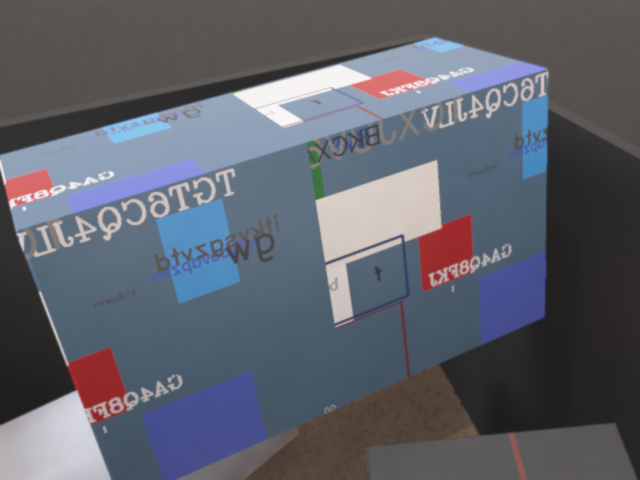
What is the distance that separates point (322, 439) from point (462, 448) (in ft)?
0.326

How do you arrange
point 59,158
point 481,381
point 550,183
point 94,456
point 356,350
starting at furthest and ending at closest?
1. point 481,381
2. point 550,183
3. point 94,456
4. point 356,350
5. point 59,158

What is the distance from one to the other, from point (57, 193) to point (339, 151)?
0.079m

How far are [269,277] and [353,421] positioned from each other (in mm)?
129

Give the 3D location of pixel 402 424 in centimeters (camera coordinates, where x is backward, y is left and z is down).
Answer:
(-31.6, -3.6, 8.0)

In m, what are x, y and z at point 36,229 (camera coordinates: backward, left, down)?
(-0.181, 0.070, -0.003)

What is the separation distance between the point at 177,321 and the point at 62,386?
0.697ft

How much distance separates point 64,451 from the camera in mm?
265

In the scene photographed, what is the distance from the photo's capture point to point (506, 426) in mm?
409

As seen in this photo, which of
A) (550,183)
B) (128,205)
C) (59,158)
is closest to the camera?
(128,205)

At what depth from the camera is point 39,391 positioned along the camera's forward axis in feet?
1.261

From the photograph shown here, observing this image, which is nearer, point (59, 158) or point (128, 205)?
point (128, 205)

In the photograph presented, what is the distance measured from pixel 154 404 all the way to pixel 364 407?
0.434 ft

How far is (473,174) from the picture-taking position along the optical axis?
0.772 ft

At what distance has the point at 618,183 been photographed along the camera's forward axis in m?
0.283

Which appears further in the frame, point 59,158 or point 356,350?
point 356,350

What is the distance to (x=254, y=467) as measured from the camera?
0.295 m

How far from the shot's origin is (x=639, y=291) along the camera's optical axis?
0.288 m

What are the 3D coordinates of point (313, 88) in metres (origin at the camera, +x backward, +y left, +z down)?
(-0.248, 0.002, -0.052)

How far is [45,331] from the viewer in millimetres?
367

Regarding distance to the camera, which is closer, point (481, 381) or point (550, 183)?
point (550, 183)

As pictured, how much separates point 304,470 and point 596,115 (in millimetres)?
2868

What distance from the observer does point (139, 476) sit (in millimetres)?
224
